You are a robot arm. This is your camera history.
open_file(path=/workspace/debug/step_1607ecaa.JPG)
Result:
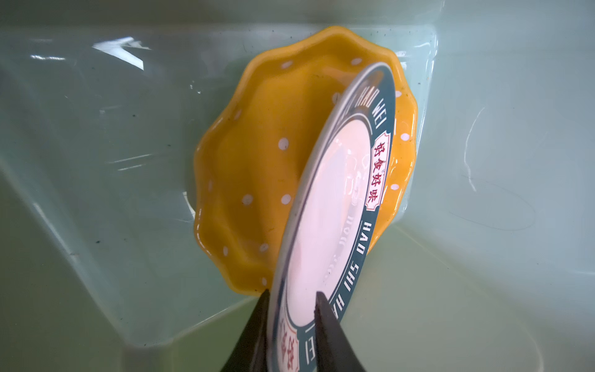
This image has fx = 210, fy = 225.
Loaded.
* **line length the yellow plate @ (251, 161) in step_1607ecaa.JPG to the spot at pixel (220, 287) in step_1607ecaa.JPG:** 4.4 in.
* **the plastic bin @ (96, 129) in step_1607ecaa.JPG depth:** 4.1 in.
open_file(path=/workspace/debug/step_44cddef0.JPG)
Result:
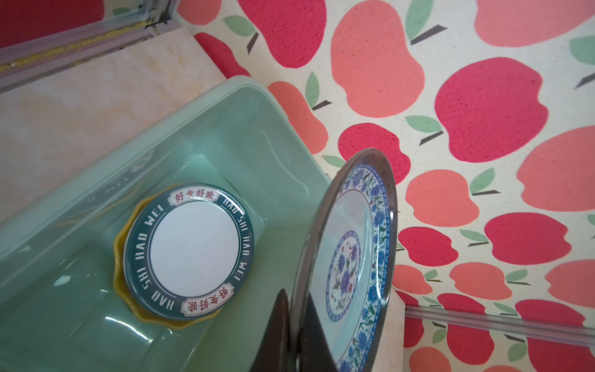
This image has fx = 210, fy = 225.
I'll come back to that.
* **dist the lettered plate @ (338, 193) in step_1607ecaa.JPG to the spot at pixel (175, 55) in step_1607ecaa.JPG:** 4.6 in.
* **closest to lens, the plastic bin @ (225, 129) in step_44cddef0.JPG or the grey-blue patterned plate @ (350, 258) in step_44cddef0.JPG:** The grey-blue patterned plate.
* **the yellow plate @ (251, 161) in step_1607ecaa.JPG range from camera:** 5.3 in.
